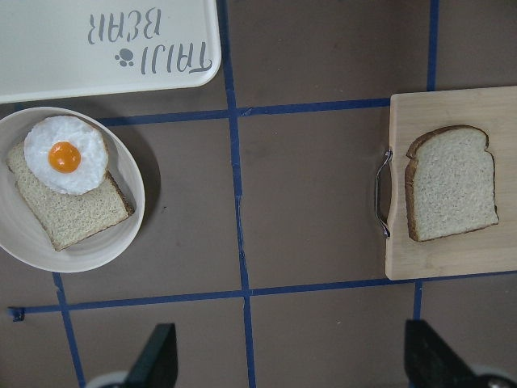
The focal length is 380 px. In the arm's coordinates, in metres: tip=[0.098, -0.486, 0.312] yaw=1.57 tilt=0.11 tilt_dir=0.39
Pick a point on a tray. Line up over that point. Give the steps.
Tray: at (487, 250)
Going straight down, the gripper lands at: (259, 187)
Gap right in the picture ≈ 0.298 m
Gap up in the picture ≈ -0.091 m
Picture right, in the arm's axes = (cos(yaw), sin(yaw)) = (cos(1.57), sin(1.57)) = (0.001, 1.000)
Picture up, in the arm's axes = (-sin(yaw), cos(yaw)) = (-1.000, 0.001)
Move = gap right × picture right + gap up × picture up = 0.298 × (0.001, 1.000) + (-0.091) × (-1.000, 0.001) = (0.091, 0.298) m
Goal = tip + move = (0.098, -0.486) + (0.091, 0.298) = (0.189, -0.188) m
Length of the move = √(0.091² + 0.298²) = 0.312 m
Lined up before moving (within 0.02 m)? 0.312 ≥ 0.02, so no
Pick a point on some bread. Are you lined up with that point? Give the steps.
Bread: at (449, 177)
Going straight down, the gripper lands at: (259, 187)
Gap right in the picture ≈ 0.227 m
Gap up in the picture ≈ 0.011 m
Picture right, in the arm's axes = (cos(yaw), sin(yaw)) = (cos(1.57), sin(1.57)) = (0.001, 1.000)
Picture up, in the arm's axes = (-sin(yaw), cos(yaw)) = (-1.000, 0.001)
Move = gap right × picture right + gap up × picture up = 0.227 × (0.001, 1.000) + 0.011 × (-1.000, 0.001) = (-0.011, 0.227) m
Goal = tip + move = (0.098, -0.486) + (-0.011, 0.227) = (0.087, -0.259) m
Length of the move = √((-0.011)² + 0.227²) = 0.227 m
Lined up (within 0.02 m)? 0.227 ≥ 0.02, so no
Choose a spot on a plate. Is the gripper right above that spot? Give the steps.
Plate: at (24, 238)
Going straight down, the gripper lands at: (259, 187)
Gap right in the picture ≈ -0.293 m
Gap up in the picture ≈ -0.055 m
Picture right, in the arm's axes = (cos(yaw), sin(yaw)) = (cos(1.57), sin(1.57)) = (0.001, 1.000)
Picture up, in the arm's axes = (-sin(yaw), cos(yaw)) = (-1.000, 0.001)
Move = gap right × picture right + gap up × picture up = -0.293 × (0.001, 1.000) + (-0.055) × (-1.000, 0.001) = (0.055, -0.293) m
Goal = tip + move = (0.098, -0.486) + (0.055, -0.293) = (0.153, -0.779) m
Length of the move = √(0.055² + (-0.293)²) = 0.298 m
Lined up (within 0.02 m)? 0.298 ≥ 0.02, so no
